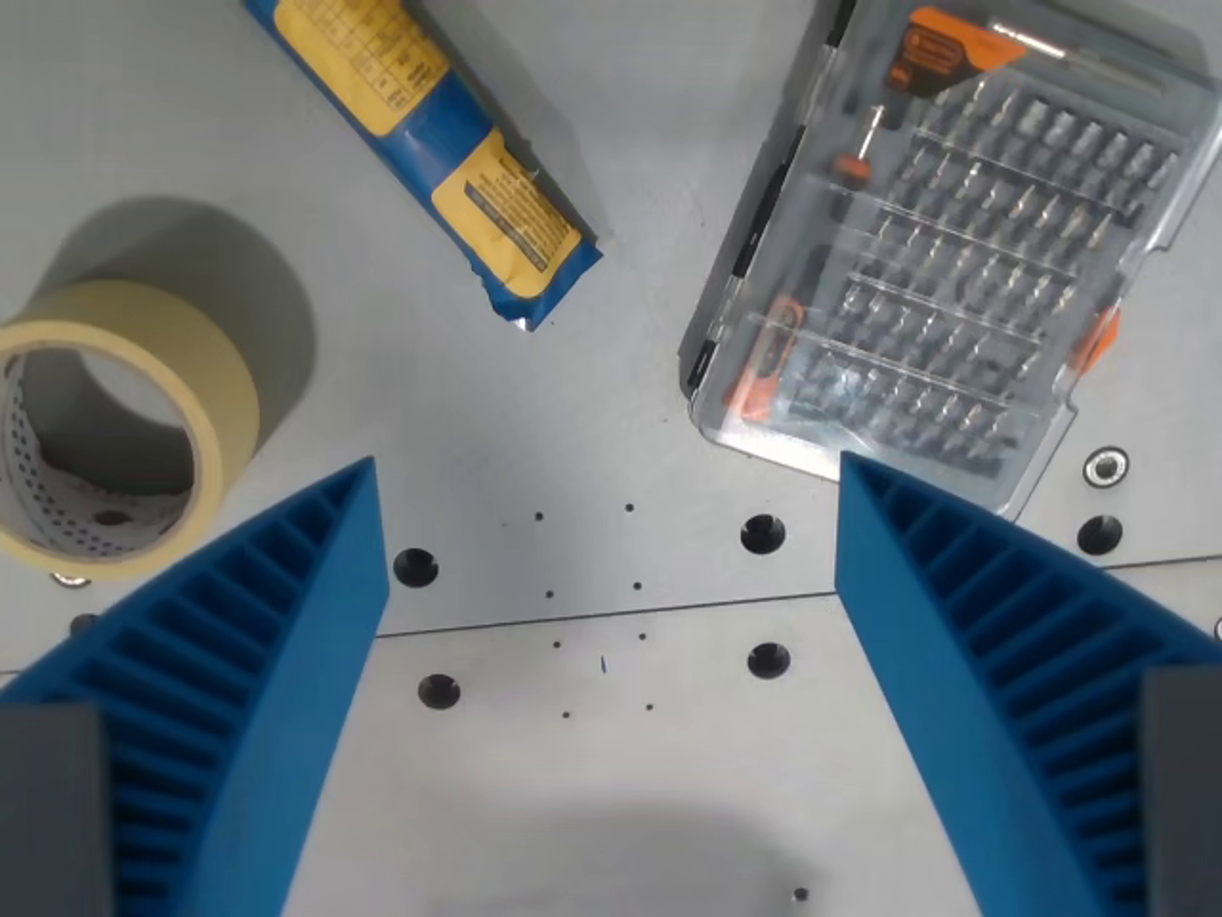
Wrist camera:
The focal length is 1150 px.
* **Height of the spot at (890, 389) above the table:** 19 mm.
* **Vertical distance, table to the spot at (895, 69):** 19 mm.
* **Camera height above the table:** 407 mm.
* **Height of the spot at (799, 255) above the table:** 16 mm.
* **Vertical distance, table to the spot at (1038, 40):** 20 mm.
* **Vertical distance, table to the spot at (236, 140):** 0 mm.
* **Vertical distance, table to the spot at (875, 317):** 18 mm.
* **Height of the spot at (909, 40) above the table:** 20 mm.
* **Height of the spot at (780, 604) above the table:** 0 mm.
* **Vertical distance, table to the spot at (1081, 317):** 18 mm.
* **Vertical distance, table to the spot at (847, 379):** 19 mm.
